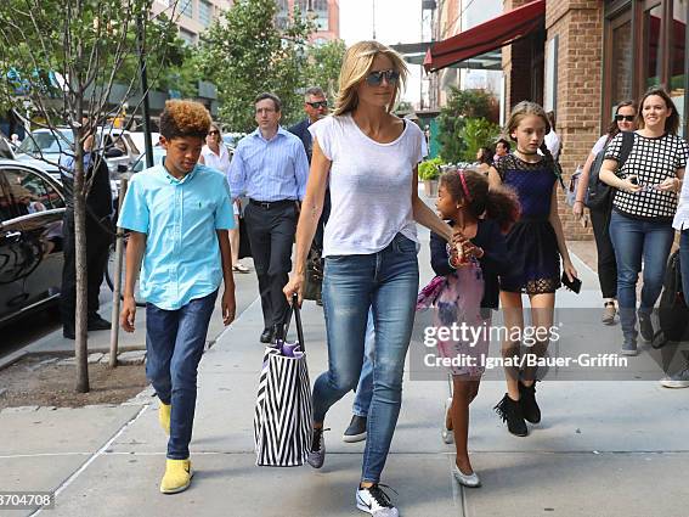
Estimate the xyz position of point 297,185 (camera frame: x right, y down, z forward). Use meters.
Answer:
(-0.37, -0.57, 7.17)

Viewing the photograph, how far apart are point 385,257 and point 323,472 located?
1.19 meters

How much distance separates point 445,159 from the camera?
77.7ft

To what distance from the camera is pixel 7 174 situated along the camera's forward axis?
7.93 meters

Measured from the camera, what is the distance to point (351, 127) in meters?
3.77

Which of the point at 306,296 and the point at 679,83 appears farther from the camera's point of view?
the point at 679,83

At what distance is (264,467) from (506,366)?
4.52ft

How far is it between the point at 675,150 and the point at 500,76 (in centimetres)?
2175

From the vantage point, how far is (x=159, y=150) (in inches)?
753

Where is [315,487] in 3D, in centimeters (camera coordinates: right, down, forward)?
(-13, 104, 414)

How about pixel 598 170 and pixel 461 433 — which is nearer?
pixel 461 433

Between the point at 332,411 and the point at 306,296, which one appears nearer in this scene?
the point at 332,411

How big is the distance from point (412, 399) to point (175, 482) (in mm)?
1838

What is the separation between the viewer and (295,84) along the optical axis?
29.2 metres

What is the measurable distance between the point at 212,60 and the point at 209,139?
16.9 m

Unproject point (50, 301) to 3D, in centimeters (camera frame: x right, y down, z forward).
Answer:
(-266, 39, 825)

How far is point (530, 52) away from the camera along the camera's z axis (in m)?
17.3

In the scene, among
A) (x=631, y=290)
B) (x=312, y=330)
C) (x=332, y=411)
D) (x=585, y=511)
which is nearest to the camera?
(x=585, y=511)

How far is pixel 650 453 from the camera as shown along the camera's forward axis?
4.50 m

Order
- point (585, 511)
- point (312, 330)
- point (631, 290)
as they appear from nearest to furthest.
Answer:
point (585, 511)
point (631, 290)
point (312, 330)

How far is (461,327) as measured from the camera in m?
4.13

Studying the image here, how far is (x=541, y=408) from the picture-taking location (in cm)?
531

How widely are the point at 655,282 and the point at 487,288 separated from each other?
2.22 m
